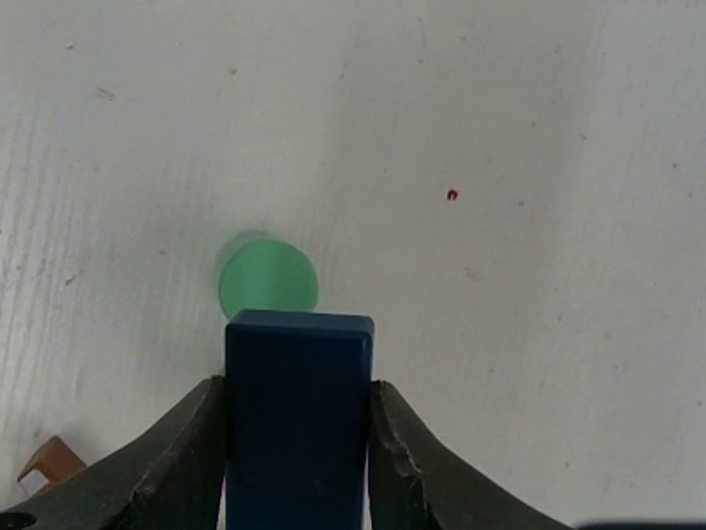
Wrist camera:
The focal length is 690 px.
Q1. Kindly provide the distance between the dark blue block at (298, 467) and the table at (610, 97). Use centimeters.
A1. 21.0 cm

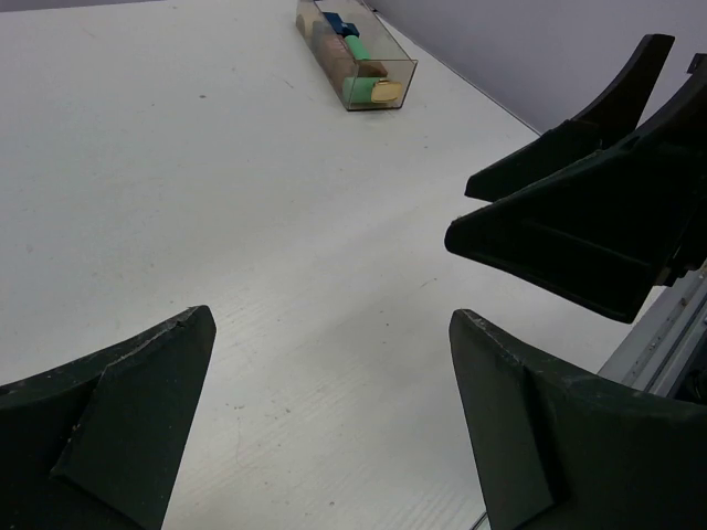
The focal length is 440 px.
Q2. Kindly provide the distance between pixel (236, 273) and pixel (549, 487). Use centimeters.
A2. 31.2 cm

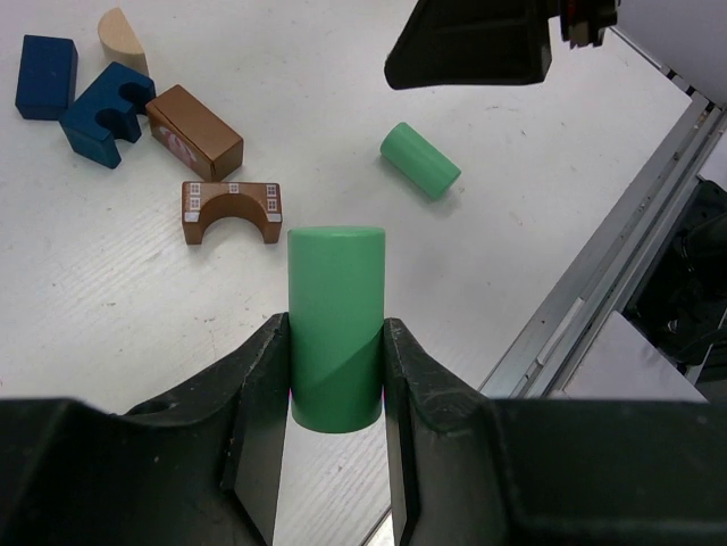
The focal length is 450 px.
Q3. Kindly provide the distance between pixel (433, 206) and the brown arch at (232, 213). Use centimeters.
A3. 15.3 cm

